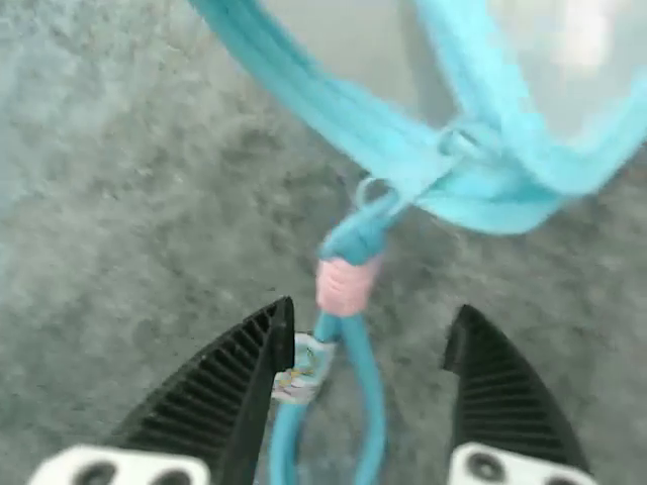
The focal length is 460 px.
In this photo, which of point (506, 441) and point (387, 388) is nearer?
point (506, 441)

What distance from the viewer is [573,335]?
0.185 meters

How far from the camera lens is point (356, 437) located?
17.9cm

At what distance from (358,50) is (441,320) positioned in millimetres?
132

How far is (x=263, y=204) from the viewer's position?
0.666ft

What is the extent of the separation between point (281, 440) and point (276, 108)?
0.470 feet

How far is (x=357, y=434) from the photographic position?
0.589 ft

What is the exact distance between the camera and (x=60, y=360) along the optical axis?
0.629 ft

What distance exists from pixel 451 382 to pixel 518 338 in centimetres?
3.2

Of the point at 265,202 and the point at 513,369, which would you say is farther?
the point at 265,202

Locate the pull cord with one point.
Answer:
[349, 293]

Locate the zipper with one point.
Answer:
[450, 141]

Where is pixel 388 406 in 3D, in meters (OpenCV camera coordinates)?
(0.028, 0.067, 0.182)

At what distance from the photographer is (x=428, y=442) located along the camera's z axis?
178mm

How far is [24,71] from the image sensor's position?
0.736ft

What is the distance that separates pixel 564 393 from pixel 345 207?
0.114 meters

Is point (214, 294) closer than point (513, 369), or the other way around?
point (513, 369)

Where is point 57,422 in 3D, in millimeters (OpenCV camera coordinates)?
(-106, 75, 186)

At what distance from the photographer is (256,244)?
0.199 m
